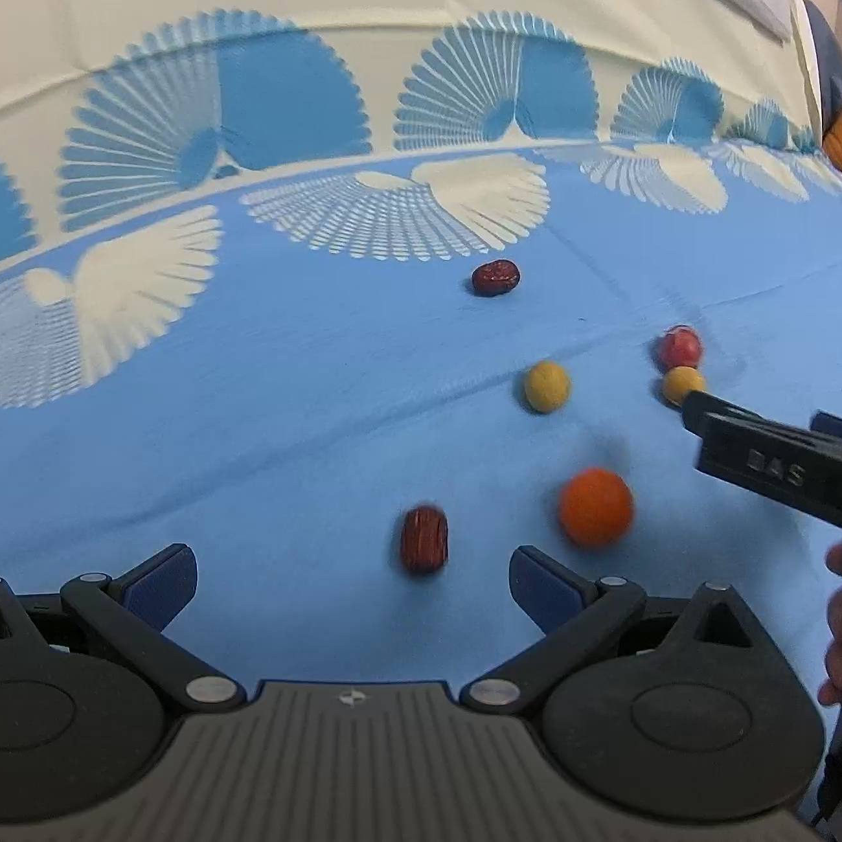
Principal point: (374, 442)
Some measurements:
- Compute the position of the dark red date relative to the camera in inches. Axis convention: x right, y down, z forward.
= (1.1, 1.8, 7.9)
